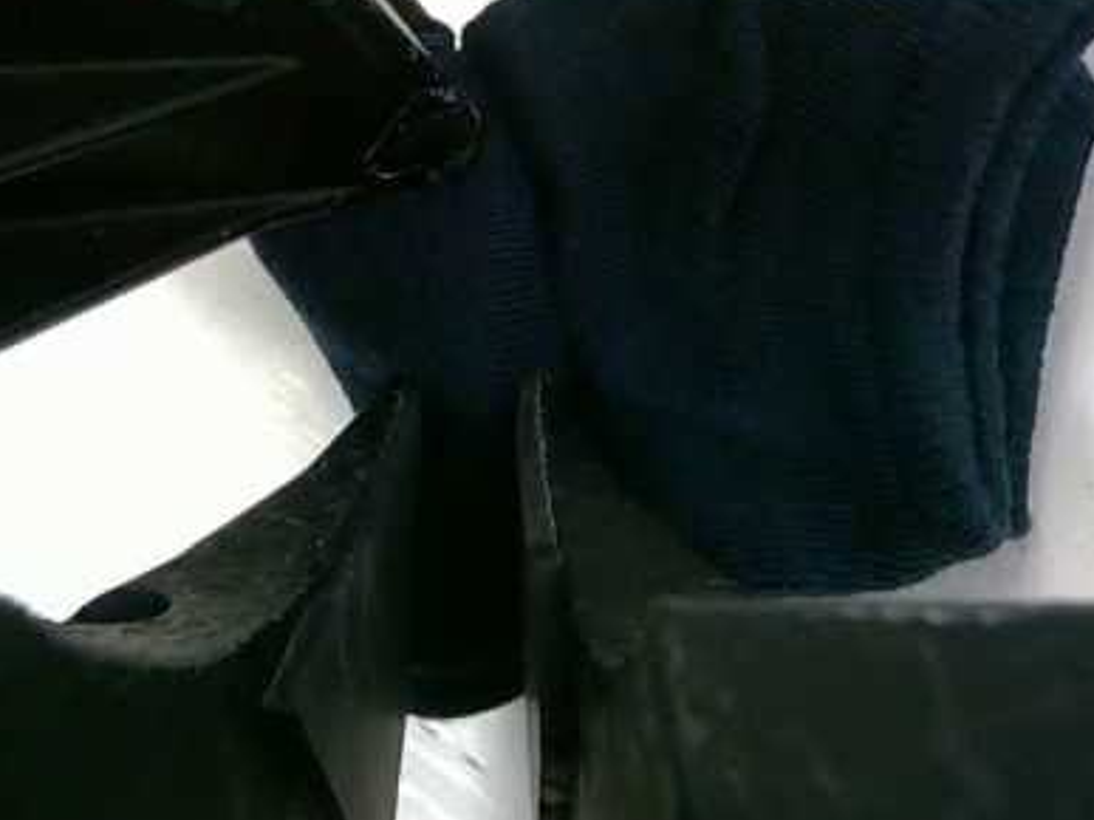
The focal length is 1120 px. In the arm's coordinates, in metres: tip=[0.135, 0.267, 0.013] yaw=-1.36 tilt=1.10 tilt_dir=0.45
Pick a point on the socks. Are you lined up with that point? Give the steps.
Socks: at (804, 193)
Where the gripper would land, going straight down: (472, 409)
Gap right in the picture ≈ 0.046 m
Gap up in the picture ≈ 0.024 m
Picture right, in the arm's axes = (cos(yaw), sin(yaw)) = (cos(-1.36), sin(-1.36)) = (0.209, -0.978)
Picture up, in the arm's axes = (-sin(yaw), cos(yaw)) = (0.978, 0.209)
Move = gap right × picture right + gap up × picture up = 0.046 × (0.209, -0.978) + 0.024 × (0.978, 0.209) = (0.033, -0.040) m
New position = tip + move = (0.135, 0.267) + (0.033, -0.040) = (0.168, 0.227) m
Distance to move = √(0.033² + (-0.040)²) = 0.052 m
Lined up (within 0.02 m)? 0.052 ≥ 0.02, so no
